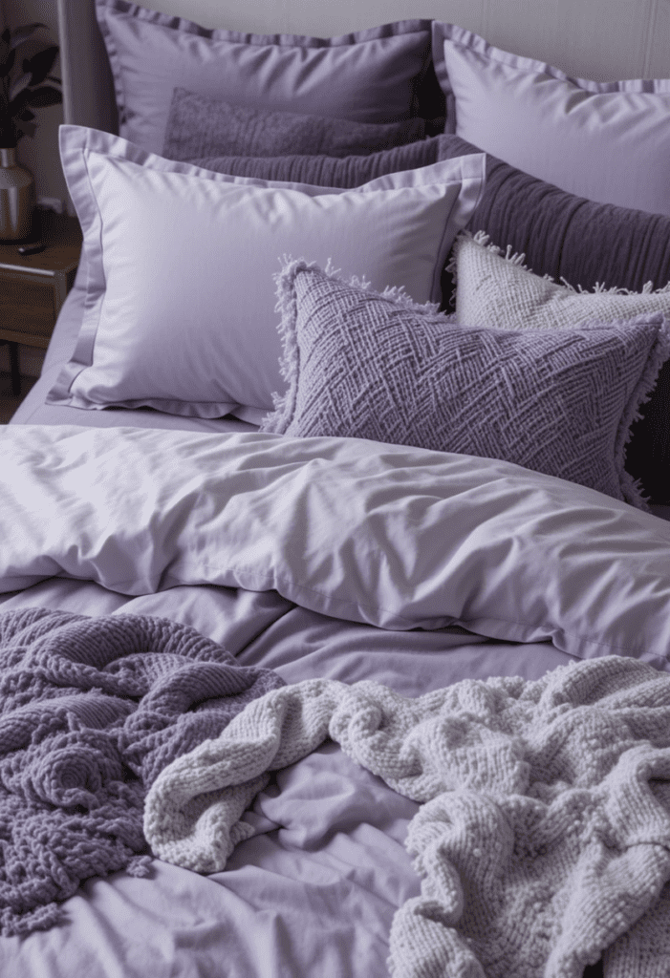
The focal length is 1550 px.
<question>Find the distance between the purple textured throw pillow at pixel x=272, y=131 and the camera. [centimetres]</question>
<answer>291.7 centimetres</answer>
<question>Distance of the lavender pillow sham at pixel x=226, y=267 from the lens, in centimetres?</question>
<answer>262.7 centimetres</answer>
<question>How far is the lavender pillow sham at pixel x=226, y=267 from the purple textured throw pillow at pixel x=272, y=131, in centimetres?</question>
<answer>42.1 centimetres</answer>
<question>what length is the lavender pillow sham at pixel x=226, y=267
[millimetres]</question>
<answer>706 millimetres</answer>
